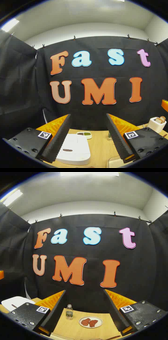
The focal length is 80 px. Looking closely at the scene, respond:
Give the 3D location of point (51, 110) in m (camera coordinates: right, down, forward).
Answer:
(-0.475, 0.427, 0.953)

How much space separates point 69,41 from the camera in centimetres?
87.6

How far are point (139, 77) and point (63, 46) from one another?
1046 millimetres

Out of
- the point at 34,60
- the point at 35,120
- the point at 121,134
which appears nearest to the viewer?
the point at 121,134

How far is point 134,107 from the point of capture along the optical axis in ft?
1.973

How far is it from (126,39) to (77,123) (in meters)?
1.334

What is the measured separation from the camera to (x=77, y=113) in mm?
798

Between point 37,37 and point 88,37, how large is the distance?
1.168 m

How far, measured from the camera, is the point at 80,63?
802mm

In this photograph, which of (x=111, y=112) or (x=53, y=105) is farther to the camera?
(x=53, y=105)

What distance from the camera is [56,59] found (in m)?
0.899

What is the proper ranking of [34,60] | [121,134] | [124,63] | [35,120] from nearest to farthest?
[121,134], [124,63], [35,120], [34,60]

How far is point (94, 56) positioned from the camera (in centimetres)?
76.1

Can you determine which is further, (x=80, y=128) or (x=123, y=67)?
(x=80, y=128)

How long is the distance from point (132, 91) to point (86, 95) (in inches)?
18.67

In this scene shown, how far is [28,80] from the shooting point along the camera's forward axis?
0.774 m

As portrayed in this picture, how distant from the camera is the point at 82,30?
88.3 centimetres

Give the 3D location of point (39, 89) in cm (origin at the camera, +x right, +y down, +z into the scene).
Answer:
(-65.2, 9.1, 94.4)

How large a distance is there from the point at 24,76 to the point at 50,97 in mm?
490

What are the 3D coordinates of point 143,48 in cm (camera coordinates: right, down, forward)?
(72.5, -50.9, 58.8)

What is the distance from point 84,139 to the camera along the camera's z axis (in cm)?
38.5

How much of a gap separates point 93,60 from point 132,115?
2.617 ft

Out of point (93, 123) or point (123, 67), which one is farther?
point (93, 123)
